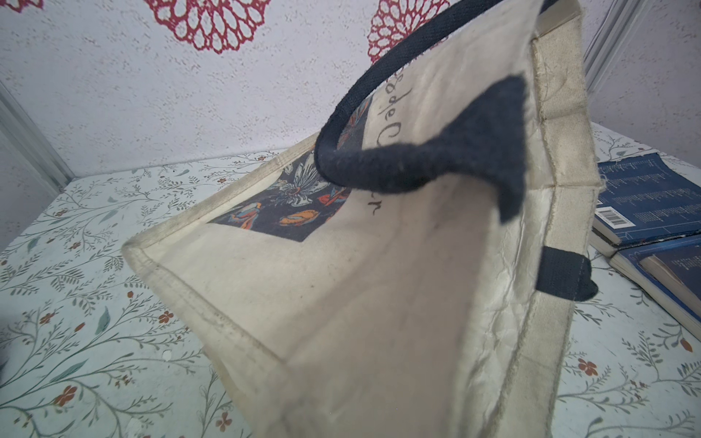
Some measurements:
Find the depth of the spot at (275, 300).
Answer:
approx. 9.2 cm
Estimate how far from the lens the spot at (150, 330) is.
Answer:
approx. 25.9 cm
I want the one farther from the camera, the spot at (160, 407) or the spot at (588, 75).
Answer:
the spot at (588, 75)
